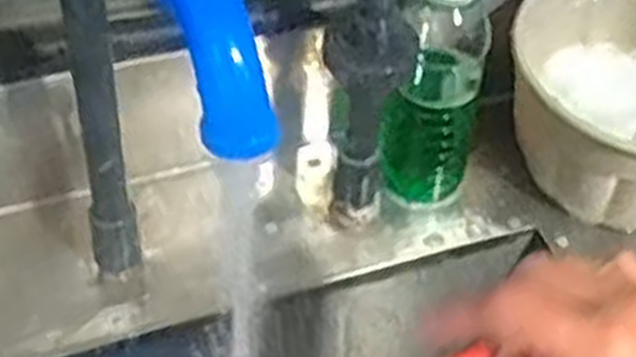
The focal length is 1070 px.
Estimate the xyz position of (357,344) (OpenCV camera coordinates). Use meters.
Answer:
(0.026, 0.107, 0.686)

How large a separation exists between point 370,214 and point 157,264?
0.454 feet

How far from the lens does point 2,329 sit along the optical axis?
0.643m

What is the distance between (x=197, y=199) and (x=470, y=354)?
12.09 inches

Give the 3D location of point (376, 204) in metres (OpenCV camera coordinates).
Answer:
(0.038, 0.017, 0.698)

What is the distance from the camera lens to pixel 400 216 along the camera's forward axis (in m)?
0.702

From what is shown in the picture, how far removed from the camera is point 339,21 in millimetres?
574

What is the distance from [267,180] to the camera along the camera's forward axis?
699mm

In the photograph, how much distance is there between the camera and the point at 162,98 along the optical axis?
687mm

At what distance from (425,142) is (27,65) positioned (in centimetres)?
23.6

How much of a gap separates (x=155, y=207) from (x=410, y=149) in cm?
16.5

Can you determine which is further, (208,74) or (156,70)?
(156,70)

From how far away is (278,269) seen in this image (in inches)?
26.28

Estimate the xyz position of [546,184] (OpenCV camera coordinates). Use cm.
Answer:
(14.9, 0.4, 68.7)

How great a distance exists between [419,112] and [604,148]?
0.365 feet

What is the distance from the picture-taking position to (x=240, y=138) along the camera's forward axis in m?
0.279

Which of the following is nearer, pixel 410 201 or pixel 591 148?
pixel 591 148

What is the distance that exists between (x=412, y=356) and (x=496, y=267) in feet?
0.262

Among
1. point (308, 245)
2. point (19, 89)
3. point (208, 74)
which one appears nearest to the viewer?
point (208, 74)

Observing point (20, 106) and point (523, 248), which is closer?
point (20, 106)

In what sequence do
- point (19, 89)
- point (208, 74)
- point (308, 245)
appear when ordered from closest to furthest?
point (208, 74) < point (19, 89) < point (308, 245)

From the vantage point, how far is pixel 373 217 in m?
0.696

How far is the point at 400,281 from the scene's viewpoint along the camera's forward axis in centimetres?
68.7
